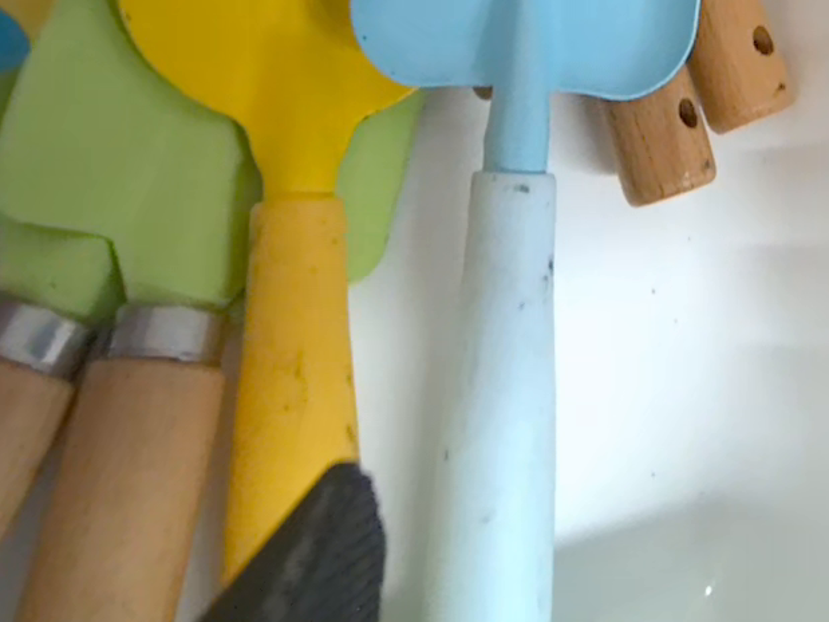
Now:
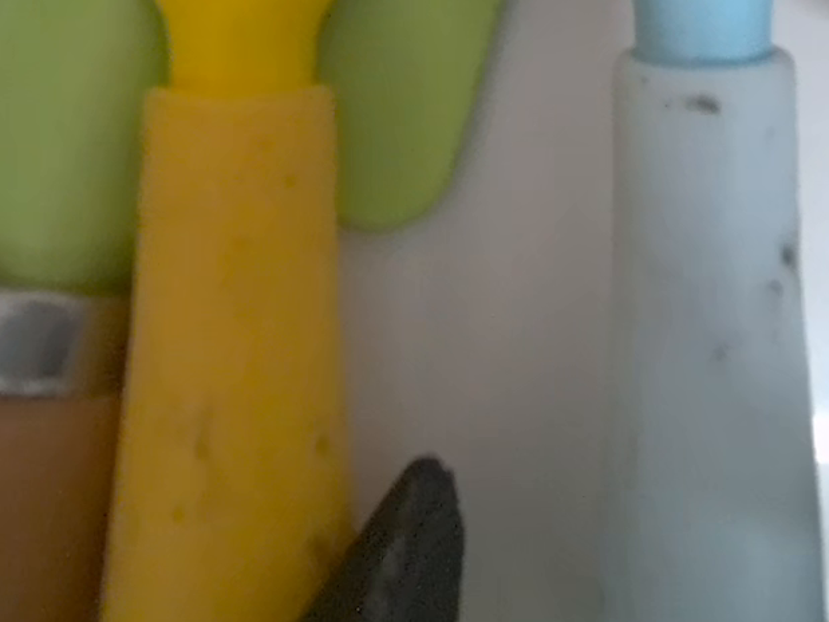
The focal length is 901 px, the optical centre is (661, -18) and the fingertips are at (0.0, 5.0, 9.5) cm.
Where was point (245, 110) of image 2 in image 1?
[311, 206]
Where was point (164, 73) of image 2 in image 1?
[260, 196]
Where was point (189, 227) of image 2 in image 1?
[285, 263]
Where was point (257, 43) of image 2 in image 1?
[314, 174]
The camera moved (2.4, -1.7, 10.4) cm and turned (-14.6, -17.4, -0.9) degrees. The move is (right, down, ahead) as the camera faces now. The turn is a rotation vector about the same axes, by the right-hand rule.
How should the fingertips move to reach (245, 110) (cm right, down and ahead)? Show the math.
In image 1: (311, 206)
Lens distortion: small
Corrected for the turn = (311, 206) rotated by (14.6, 17.4, 0.9) degrees = (606, -39)
Parallax in x = 606 - 245 = 361 px
Pixels from centre = 606 - 661 = -55 px
Depth = (focal length * move right - pixels from centre * move ahead) / parallax = (901 * 2.4 - (-55) * 10.4) / 361 = (2162.4 - (-572)) / 361 = 2734.4 / 361 = 7.6 cm
Right of the camera = (x - centre x) * depth / focal length = (245 - 661) * 7.6 / 901 = -3.5 cm
Down from the camera = (y - centre y) * depth / focal length = (110 - (-18)) * 7.6 / 901 = 1.1 cm
Offset = (right, down, depth) - fingertips = (-3.5, 1.1, 7.6) - (0.0, 5.0, 9.5) = (-3.5, -3.9, -1.9) cm
Would the fingertips close on that exact spot? no
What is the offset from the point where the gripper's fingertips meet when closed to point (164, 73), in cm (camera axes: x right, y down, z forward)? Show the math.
In image 1: (260, 196)
Lens distortion: small
Corrected for the turn = (260, 196) rotated by (14.6, 17.4, 0.9) degrees = (563, -50)
Parallax in x = 563 - 164 = 399 px
Pixels from centre = 563 - 661 = -98 px
Depth = (focal length * move right - pixels from centre * move ahead) / parallax = (901 * 2.4 - (-98) * 10.4) / 399 = (2162.4 - (-1019.2)) / 399 = 3181.6 / 399 = 8.0 cm
Right of the camera = (x - centre x) * depth / focal length = (164 - 661) * 8.0 / 901 = -4.4 cm
Down from the camera = (y - centre y) * depth / focal length = (73 - (-18)) * 8.0 / 901 = 0.8 cm
Offset = (right, down, depth) - fingertips = (-4.4, 0.8, 8.0) - (0.0, 5.0, 9.5) = (-4.4, -4.2, -1.5) cm
Would the fingertips close on that exact spot? no
